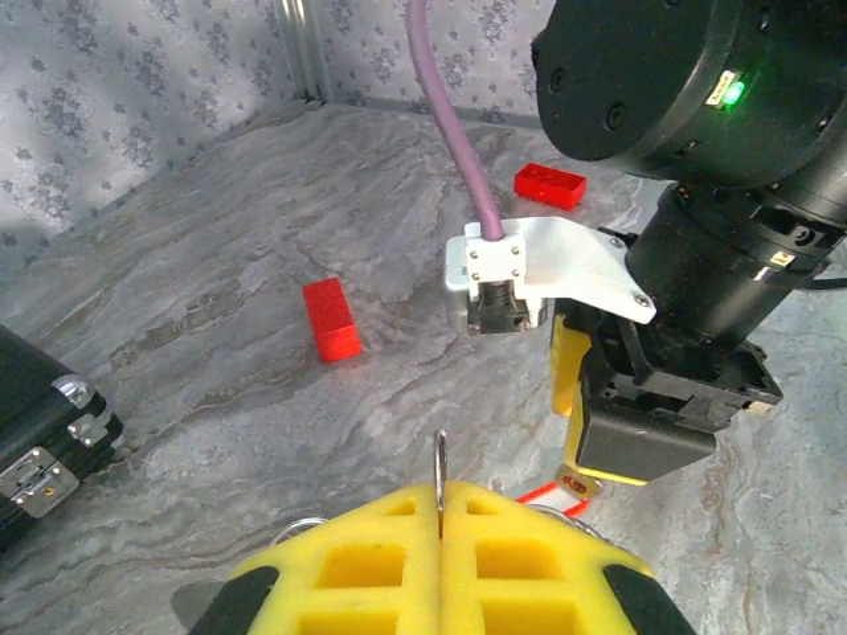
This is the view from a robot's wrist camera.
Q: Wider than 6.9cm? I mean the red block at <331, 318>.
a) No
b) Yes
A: a
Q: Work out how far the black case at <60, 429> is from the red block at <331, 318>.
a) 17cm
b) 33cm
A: a
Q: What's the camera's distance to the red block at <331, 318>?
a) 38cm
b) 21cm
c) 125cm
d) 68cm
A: a
